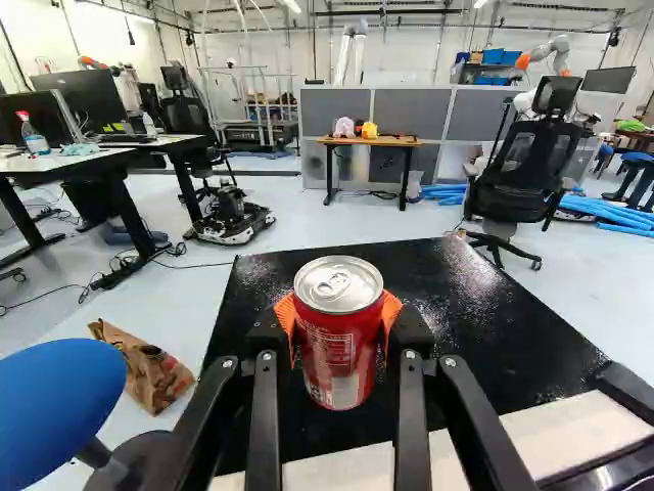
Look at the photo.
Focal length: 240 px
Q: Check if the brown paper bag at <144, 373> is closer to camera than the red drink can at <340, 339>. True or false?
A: false
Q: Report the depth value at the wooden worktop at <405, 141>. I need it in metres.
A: Maybe 2.391 metres.
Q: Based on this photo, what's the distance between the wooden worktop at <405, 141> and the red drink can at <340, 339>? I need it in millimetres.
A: My estimate is 2622 millimetres.
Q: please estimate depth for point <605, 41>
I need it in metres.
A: 5.089 metres from the camera.
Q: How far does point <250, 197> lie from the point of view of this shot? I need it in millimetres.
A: That's 3040 millimetres.
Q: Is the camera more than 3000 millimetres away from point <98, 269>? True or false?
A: false
